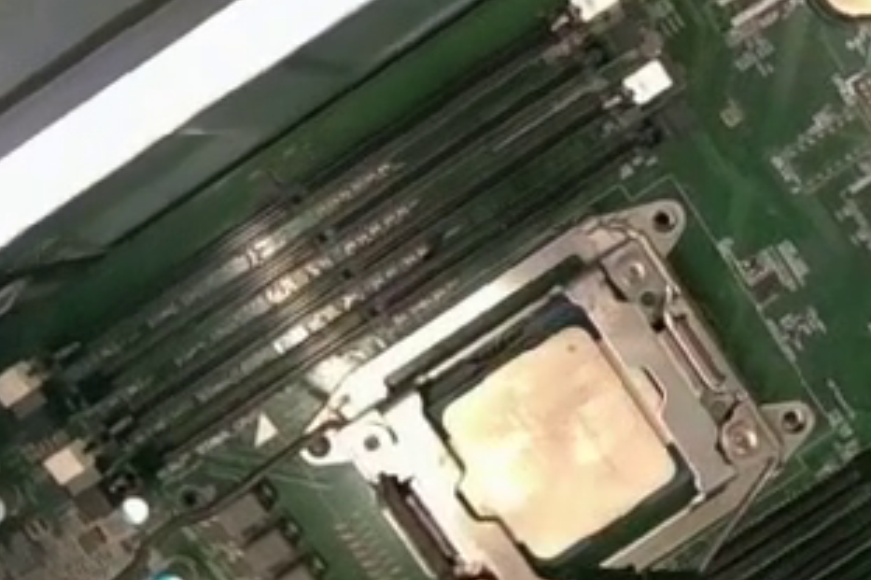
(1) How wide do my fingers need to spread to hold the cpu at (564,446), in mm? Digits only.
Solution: 44
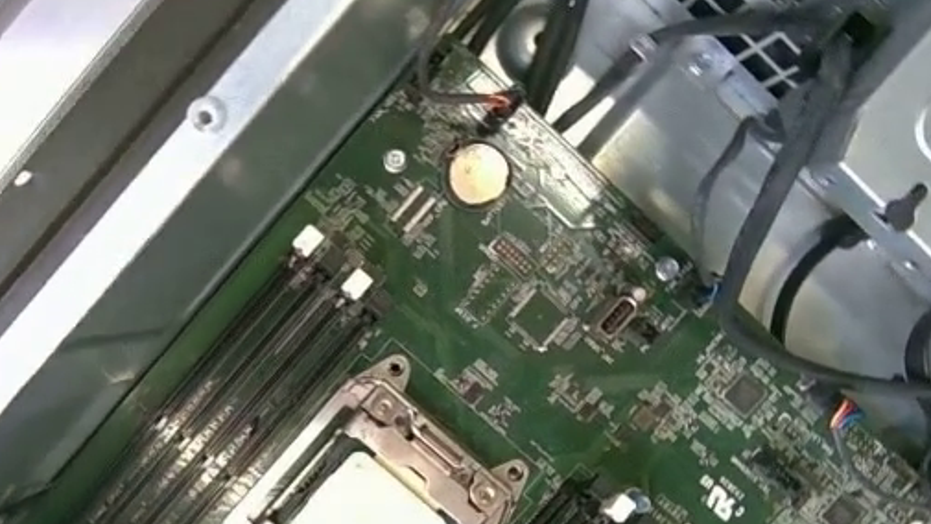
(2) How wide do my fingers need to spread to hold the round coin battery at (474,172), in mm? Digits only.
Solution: 20
